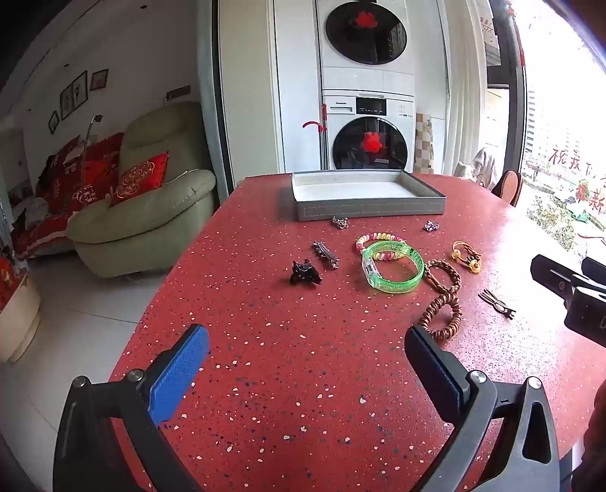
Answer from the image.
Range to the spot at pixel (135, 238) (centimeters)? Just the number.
95

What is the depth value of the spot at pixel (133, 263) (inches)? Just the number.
40

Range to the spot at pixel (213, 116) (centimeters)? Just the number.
100

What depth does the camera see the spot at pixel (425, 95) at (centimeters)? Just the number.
122

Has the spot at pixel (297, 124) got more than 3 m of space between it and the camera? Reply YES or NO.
NO

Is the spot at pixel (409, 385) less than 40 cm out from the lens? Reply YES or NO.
YES

